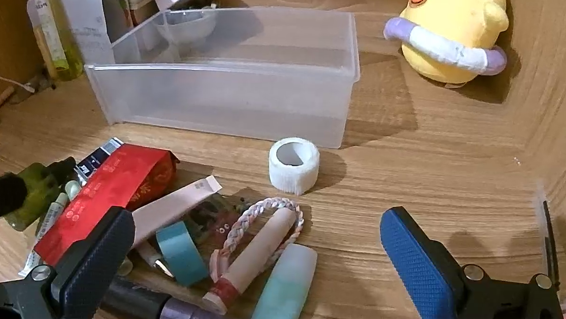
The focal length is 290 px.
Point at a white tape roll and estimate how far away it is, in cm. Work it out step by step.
Location: (294, 176)
Endpoints: (294, 137), (294, 193)
Apparent size = 193 - 137 = 56 px
Physical size: about 4.3 cm
Depth = focal length * physical size / apparent size = 290 * 4.3 / 56 = 22.3 cm
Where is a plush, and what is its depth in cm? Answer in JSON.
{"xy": [450, 26], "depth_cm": 24.3}
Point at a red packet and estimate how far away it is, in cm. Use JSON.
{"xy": [134, 176], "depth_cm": 20.1}
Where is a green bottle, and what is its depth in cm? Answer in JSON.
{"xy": [42, 180], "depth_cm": 20.6}
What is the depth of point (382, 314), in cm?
13.6
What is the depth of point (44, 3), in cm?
32.9
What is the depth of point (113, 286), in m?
0.137
